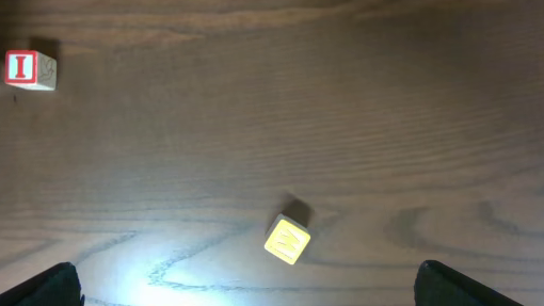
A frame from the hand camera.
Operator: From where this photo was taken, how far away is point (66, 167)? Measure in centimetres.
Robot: 32.2
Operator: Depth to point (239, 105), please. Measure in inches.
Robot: 12.9
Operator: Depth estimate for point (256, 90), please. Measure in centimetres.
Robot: 32.8
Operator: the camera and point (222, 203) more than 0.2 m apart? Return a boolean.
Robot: True
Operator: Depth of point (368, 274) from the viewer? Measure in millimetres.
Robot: 328
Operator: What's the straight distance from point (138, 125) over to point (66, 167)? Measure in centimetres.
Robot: 8.3
